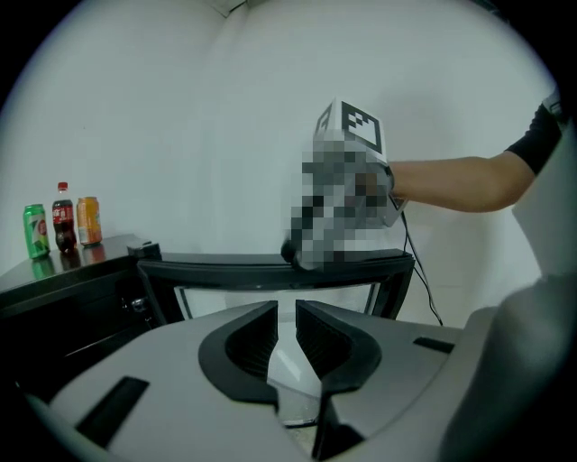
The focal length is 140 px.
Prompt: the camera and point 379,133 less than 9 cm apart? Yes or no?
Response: No.

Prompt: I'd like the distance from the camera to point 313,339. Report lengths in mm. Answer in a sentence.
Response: Measured from the camera, point 313,339 is 80 mm away.

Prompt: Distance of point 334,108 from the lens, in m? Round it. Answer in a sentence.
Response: The distance from the camera to point 334,108 is 0.11 m.

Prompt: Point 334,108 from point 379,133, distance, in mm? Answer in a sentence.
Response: Between point 334,108 and point 379,133, the distance is 57 mm.

